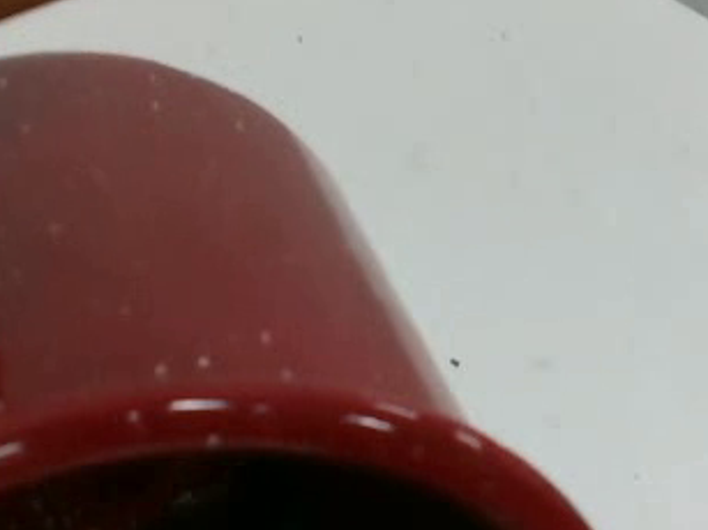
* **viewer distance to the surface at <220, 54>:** 48.3 cm
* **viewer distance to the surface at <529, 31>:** 53.3 cm
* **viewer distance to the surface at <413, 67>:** 50.7 cm
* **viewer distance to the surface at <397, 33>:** 51.5 cm
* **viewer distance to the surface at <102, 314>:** 12.7 cm
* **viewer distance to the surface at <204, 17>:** 49.1 cm
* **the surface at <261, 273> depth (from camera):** 13.9 cm
